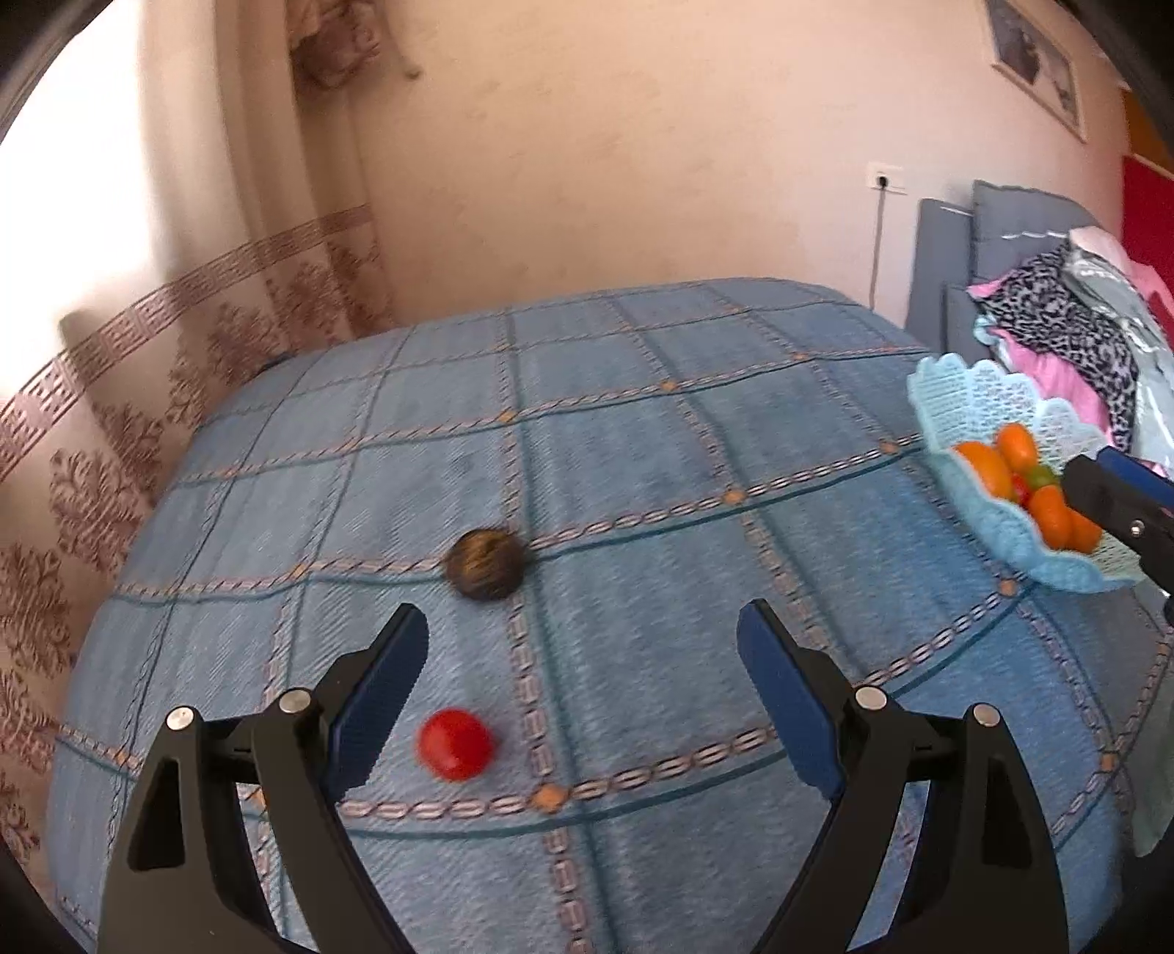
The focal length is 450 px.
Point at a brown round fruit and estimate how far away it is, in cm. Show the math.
Location: (485, 566)
Opposite edges: (460, 594), (515, 532)
Apparent size = sqrt((515 - 460)**2 + (594 - 532)**2) = 83 px
Actual size ~ 4.0 cm
Distance from the camera = focal length * actual size / apparent size = 450 * 4.0 / 83 = 21.7 cm
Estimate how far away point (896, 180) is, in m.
0.94
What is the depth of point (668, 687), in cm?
16.8
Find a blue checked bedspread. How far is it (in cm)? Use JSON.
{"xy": [661, 441], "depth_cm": 29.1}
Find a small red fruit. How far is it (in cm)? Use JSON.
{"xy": [456, 742], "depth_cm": 13.8}
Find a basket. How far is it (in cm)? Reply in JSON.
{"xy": [954, 412], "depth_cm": 23.8}
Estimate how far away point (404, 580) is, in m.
0.22
